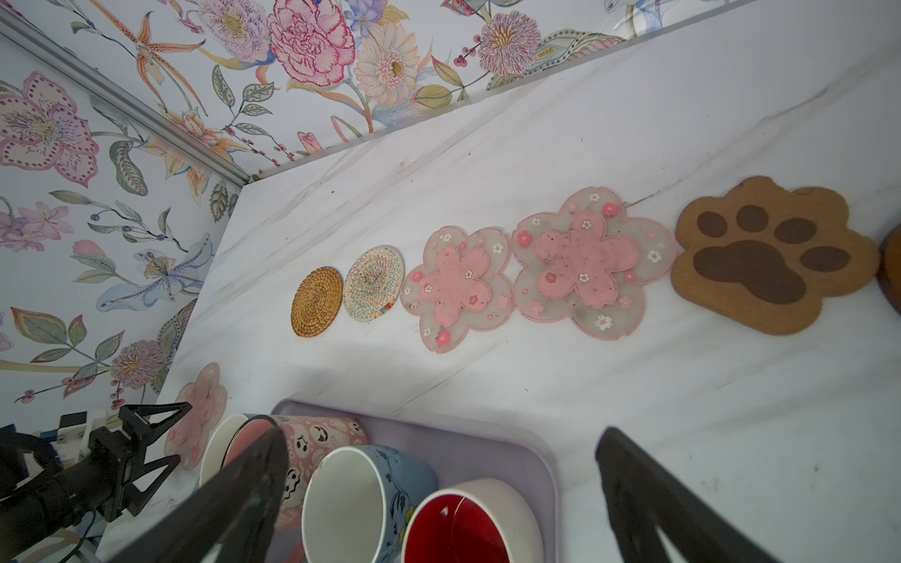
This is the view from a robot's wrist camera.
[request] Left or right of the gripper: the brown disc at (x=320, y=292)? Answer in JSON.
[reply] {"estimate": "left"}
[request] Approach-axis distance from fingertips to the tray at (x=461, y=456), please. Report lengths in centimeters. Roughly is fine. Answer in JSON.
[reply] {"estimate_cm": 13}
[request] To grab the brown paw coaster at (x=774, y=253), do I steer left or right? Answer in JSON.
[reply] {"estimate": "right"}
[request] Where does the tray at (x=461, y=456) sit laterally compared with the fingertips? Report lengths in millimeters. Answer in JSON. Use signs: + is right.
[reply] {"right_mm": 24}
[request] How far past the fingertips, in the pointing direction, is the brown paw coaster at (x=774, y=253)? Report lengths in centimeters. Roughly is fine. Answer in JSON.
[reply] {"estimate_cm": 16}
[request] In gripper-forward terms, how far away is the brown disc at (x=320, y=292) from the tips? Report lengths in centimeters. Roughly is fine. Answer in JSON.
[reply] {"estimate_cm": 37}
